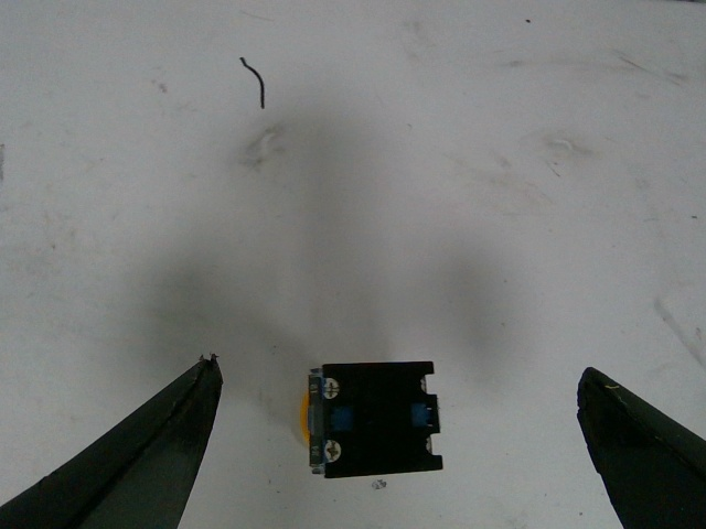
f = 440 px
Operator: What is the two-direction offset between the gripper axis and the yellow button at 375,420?
Robot: left 0.3 centimetres, down 2.3 centimetres
Operator: Looking at this photo, what's the depth of the yellow button at 375,420?
Robot: 11.6 centimetres
